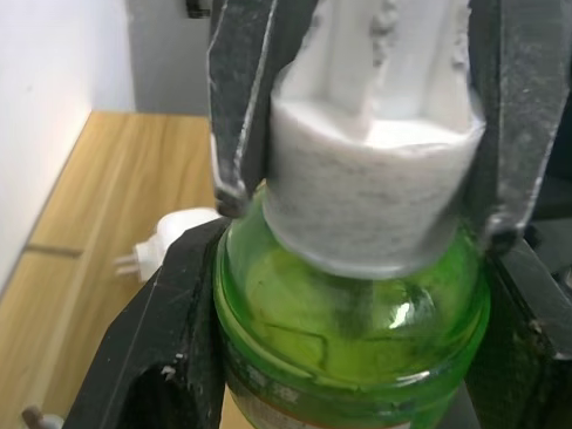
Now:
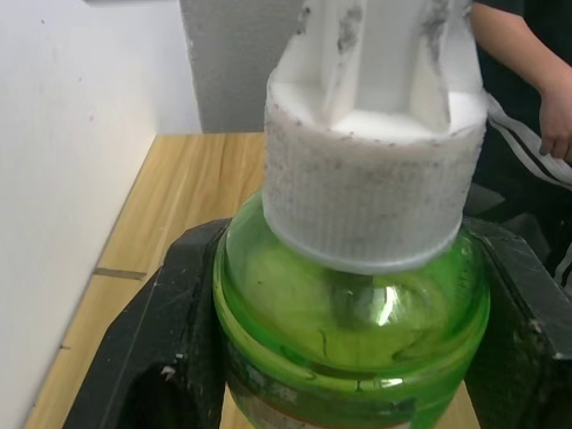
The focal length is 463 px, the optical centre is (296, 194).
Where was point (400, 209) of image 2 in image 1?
moved
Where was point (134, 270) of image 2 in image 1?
[69, 247]
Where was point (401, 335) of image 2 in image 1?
moved
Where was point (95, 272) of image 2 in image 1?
[26, 249]
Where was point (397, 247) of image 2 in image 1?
moved
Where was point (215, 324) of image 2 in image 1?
on the gripper
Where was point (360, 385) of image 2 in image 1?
moved
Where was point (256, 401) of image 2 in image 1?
on the gripper
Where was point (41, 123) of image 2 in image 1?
out of view
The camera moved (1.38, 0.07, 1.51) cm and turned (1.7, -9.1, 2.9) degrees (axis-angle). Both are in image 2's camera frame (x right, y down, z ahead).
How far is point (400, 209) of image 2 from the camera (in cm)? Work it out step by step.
Match in image 1: it moved, so can't triangulate
Depth by eye ≈ 5.4 cm
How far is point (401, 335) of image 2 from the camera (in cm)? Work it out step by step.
Match in image 1: it moved, so can't triangulate
Depth by eye ≈ 5.9 cm
